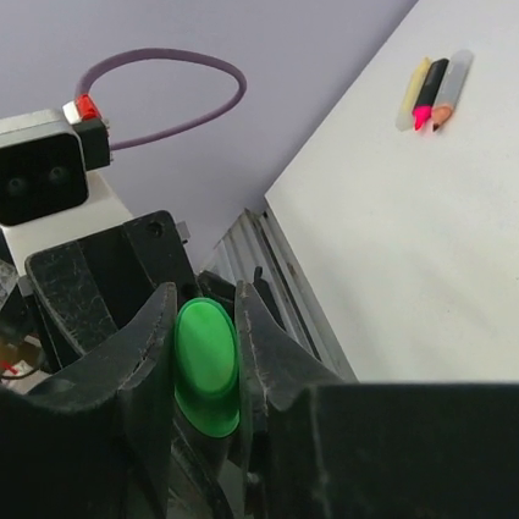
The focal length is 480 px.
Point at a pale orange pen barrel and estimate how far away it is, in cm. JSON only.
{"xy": [451, 88], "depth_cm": 50.9}
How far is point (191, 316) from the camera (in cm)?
12.1
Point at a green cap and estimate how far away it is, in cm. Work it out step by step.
Position in the image: (206, 362)
Opposite edges: (206, 298), (206, 435)
Span in the image = 435 − 298 = 137 px
Real span ≈ 3.3 cm
Depth = focal length × real span / span in the image = 480 × 3.3 / 137 = 11.6 cm
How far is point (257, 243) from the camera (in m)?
0.72
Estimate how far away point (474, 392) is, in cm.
3.3
